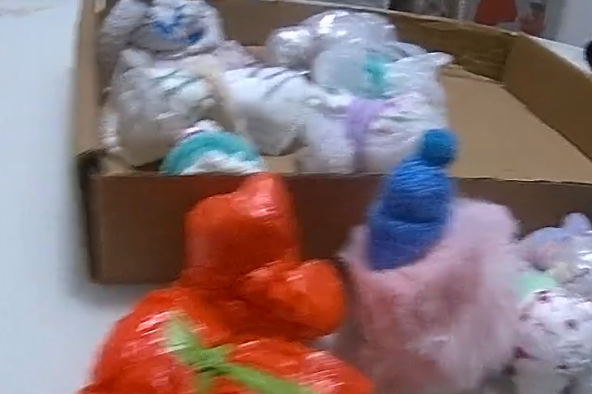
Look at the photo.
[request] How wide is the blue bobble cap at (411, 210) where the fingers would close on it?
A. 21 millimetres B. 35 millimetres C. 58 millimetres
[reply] A
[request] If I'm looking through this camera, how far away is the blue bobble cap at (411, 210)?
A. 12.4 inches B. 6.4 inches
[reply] B
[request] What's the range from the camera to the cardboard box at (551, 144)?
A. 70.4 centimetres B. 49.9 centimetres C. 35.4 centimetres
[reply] C
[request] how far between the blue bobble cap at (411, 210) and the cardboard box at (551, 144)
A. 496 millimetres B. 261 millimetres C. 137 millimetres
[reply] B
